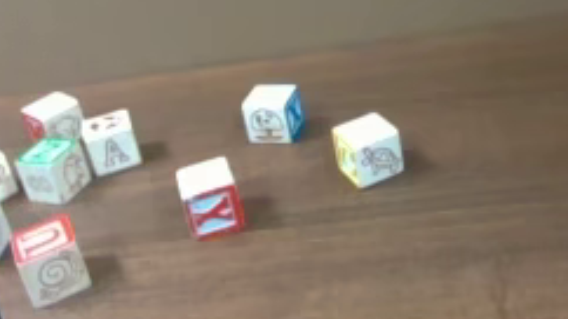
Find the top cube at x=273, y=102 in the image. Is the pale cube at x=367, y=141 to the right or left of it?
right
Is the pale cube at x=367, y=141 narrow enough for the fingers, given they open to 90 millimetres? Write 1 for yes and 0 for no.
1
